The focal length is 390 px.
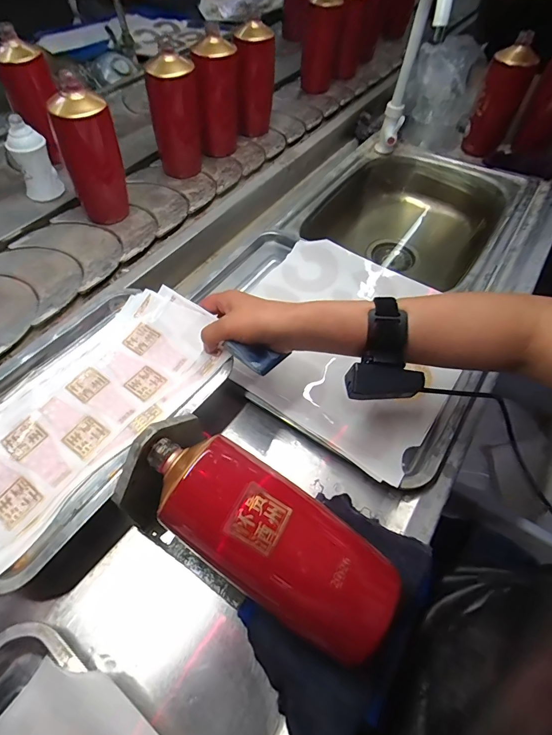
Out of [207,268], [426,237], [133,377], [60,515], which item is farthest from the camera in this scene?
[426,237]

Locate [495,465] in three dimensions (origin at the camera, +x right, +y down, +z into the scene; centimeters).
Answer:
(61.2, 27.3, 115.5)

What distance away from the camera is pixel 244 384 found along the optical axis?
47.5 cm

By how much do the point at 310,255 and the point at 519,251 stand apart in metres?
0.359

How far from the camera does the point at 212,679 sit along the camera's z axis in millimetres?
328

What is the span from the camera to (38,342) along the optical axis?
451mm

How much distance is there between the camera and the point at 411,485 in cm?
41.3

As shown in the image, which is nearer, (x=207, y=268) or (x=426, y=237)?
(x=207, y=268)

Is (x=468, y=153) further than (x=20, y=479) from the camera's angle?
Yes

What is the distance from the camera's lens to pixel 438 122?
0.824m

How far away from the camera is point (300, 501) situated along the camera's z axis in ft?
1.015

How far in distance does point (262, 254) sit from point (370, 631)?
1.720 ft

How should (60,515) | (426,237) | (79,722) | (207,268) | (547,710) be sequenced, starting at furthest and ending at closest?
1. (426,237)
2. (207,268)
3. (60,515)
4. (79,722)
5. (547,710)

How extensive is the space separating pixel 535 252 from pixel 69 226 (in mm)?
772

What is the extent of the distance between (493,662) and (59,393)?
0.455m

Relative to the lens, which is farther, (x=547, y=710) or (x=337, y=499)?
(x=337, y=499)

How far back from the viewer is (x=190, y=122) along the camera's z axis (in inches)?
26.34

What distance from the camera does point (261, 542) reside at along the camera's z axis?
271 millimetres

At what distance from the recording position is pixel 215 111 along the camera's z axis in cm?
72.2

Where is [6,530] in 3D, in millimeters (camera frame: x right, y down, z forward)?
(-237, 143, 341)

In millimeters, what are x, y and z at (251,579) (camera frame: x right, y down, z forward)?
(-18, 150, 285)

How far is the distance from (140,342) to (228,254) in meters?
0.278

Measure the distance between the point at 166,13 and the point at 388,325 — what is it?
144.3 centimetres
